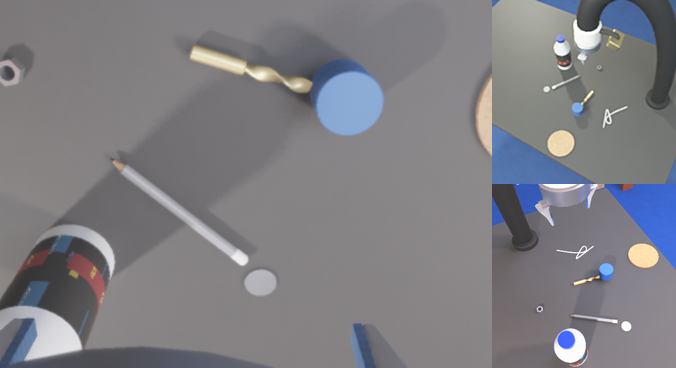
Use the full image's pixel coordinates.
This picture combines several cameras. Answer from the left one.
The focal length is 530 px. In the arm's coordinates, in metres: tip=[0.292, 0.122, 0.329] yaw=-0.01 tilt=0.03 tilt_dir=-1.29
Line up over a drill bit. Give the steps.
Drill bit: pixel (243, 67)
Spot straight below the gripper: (223, 63)
Error right in the image ≈ 0.013 m
Error up in the image ≈ -0.002 m
Image right, in the arm's axes = (cos(yaw), sin(yaw)) = (cos(-0.01), sin(-0.01)) = (1.000, -0.010)
Image up, in the arm's axes = (-sin(yaw), cos(yaw)) = (0.010, 1.000)
Move = error right * image right + error up * image up = 0.013 * (1.000, -0.010) + (-0.002) * (0.010, 1.000) = (0.013, -0.002) m
Goal = tip + move = (0.292, 0.122) + (0.013, -0.002) = (0.305, 0.120) m
Length of the move = sqrt(0.013^2 + (-0.002)^2) = 0.013 m
Lined up before the move (within 0.02 m)? 0.013 < 0.02, so yes
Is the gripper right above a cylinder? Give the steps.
Cylinder: pixel (346, 97)
Spot straight below the gripper: (223, 63)
Error right in the image ≈ 0.076 m
Error up in the image ≈ -0.014 m
Image right, in the arm's axes = (cos(yaw), sin(yaw)) = (cos(-0.01), sin(-0.01)) = (1.000, -0.010)
Image up, in the arm's axes = (-sin(yaw), cos(yaw)) = (0.010, 1.000)
Move = error right * image right + error up * image up = 0.076 * (1.000, -0.010) + (-0.014) * (0.010, 1.000) = (0.076, -0.015) m
Goal = tip + move = (0.292, 0.122) + (0.076, -0.015) = (0.368, 0.107) m
Length of the move = sqrt(0.076^2 + (-0.015)^2) = 0.077 m
Lined up (within 0.02 m)? 0.077 >= 0.02, so no
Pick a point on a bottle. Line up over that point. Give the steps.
Bottle: pixel (56, 291)
Spot straight below the gripper: (223, 63)
Error right in the image ≈ -0.103 m
Error up in the image ≈ -0.129 m
Image right, in the arm's axes = (cos(yaw), sin(yaw)) = (cos(-0.01), sin(-0.01)) = (1.000, -0.010)
Image up, in the arm's axes = (-sin(yaw), cos(yaw)) = (0.010, 1.000)
Move = error right * image right + error up * image up = -0.103 * (1.000, -0.010) + (-0.129) * (0.010, 1.000) = (-0.104, -0.128) m
Goal = tip + move = (0.292, 0.122) + (-0.104, -0.128) = (0.188, -0.006) m
Length of the move = sqrt((-0.104)^2 + (-0.128)^2) = 0.165 m
Lined up before the move (within 0.02 m)? 0.165 >= 0.02, so no
